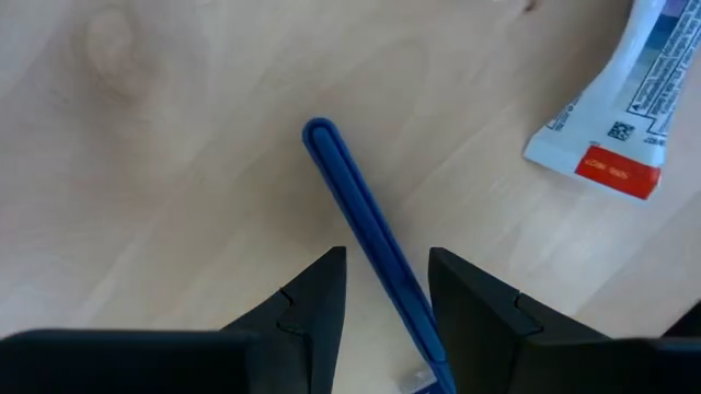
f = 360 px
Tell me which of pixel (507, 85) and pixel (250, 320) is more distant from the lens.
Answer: pixel (507, 85)
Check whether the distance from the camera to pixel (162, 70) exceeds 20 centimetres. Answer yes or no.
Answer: no
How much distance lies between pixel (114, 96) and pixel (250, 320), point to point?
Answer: 7.7 centimetres
